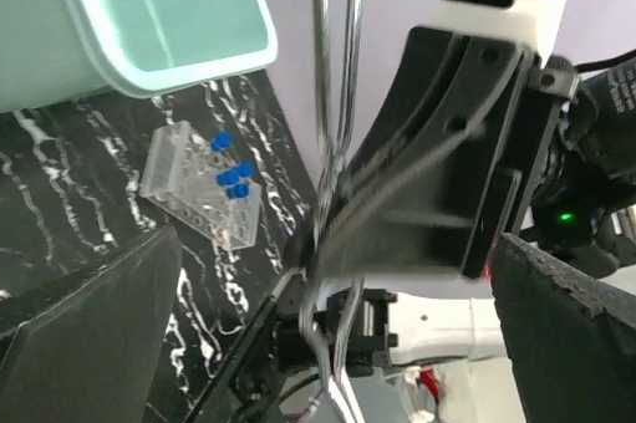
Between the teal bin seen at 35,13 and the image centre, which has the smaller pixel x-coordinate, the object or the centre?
The object.

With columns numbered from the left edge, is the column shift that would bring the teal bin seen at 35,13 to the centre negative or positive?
Positive.

